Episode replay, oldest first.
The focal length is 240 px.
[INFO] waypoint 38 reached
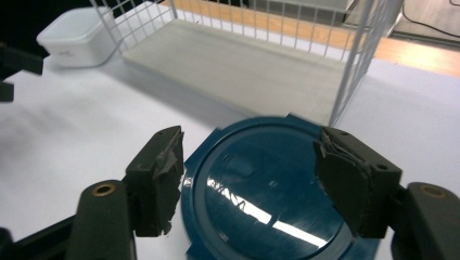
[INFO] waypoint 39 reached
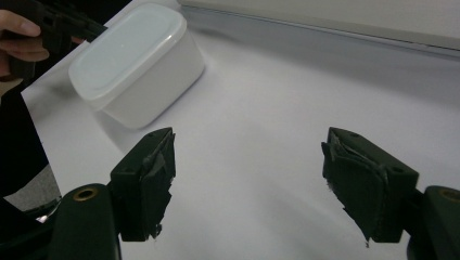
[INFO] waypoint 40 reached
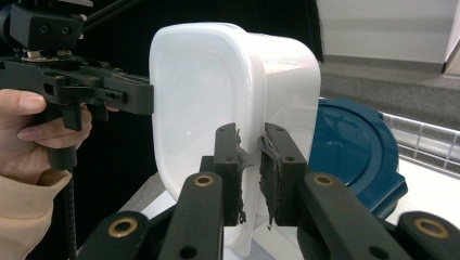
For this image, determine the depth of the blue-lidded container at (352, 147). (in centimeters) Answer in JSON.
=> {"estimate_cm": 21.5}
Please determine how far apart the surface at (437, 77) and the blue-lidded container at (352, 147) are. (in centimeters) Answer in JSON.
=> {"estimate_cm": 163.5}
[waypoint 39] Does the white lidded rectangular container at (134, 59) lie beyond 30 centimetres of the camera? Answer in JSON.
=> {"estimate": false}
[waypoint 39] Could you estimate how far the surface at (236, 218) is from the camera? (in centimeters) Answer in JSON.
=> {"estimate_cm": 17.0}
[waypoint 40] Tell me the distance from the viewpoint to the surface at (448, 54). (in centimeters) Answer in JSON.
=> {"estimate_cm": 135.2}
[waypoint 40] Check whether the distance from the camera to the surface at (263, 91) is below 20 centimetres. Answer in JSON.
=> {"estimate": true}
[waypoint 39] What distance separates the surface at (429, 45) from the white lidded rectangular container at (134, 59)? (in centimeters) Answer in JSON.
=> {"estimate_cm": 23.8}
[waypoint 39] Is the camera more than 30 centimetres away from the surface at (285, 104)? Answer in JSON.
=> {"estimate": false}
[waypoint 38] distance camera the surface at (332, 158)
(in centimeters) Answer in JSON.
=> {"estimate_cm": 8.9}
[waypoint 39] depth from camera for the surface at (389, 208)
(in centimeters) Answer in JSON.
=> {"estimate_cm": 6.6}
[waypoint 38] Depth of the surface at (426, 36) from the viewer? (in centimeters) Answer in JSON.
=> {"estimate_cm": 136.7}
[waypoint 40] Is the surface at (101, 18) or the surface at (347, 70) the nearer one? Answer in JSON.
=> {"estimate": "surface at (101, 18)"}
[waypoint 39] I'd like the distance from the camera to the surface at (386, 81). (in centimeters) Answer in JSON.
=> {"estimate_cm": 18.1}
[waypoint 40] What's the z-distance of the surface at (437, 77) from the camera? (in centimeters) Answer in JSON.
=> {"estimate_cm": 137.3}
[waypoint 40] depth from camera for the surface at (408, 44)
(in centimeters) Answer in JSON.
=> {"estimate_cm": 141.7}
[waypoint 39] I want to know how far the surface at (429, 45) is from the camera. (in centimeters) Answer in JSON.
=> {"estimate_cm": 17.6}
